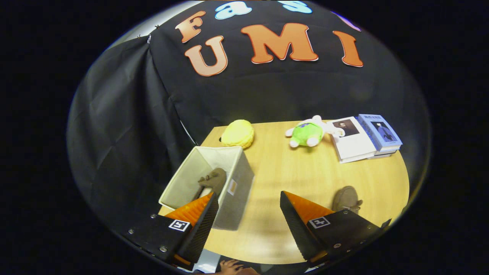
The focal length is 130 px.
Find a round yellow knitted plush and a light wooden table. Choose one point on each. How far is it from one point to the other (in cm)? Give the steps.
Round yellow knitted plush: pixel (238, 133), depth ≈ 54.2 cm
Light wooden table: pixel (290, 172), depth ≈ 43.3 cm
Offset in the image plane ≈ 26.1 cm
Depth offset = 54.2 - 43.3 = 10.9 cm
Straight-line distance = sqrt(offset in the image plane^2 + depth offset^2) = sqrt(26.1^2 + 10.9^2) = 28.3 cm
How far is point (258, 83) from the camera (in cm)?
63.8
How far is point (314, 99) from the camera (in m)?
0.601
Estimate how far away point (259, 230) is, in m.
0.279
